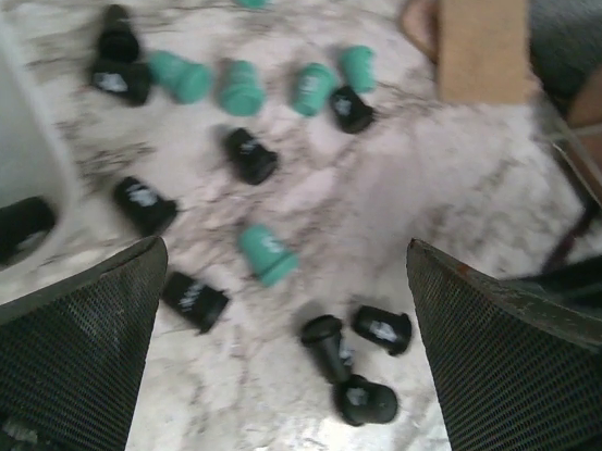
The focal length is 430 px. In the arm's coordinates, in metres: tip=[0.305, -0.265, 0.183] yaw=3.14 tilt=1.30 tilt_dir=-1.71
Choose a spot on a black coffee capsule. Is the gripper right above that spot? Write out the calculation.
Black coffee capsule: pixel (198, 302)
Where the gripper would land: (181, 304)
Error right in the picture: about 0.011 m
Error up in the picture: about 0.002 m
Picture right, in the arm's axes = (cos(yaw), sin(yaw)) = (cos(3.14), sin(3.14)) = (-1.000, 0.002)
Picture up, in the arm's axes = (-sin(yaw), cos(yaw)) = (-0.002, -1.000)
Move = error right * picture right + error up * picture up = 0.011 * (-1.000, 0.002) + 0.002 * (-0.002, -1.000) = (-0.011, -0.002) m
New position = tip + move = (0.305, -0.265) + (-0.011, -0.002) = (0.294, -0.267) m
Distance to move = sqrt((-0.011)^2 + (-0.002)^2) = 0.011 m
Lined up (within 0.02 m)? 0.011 < 0.02, so yes
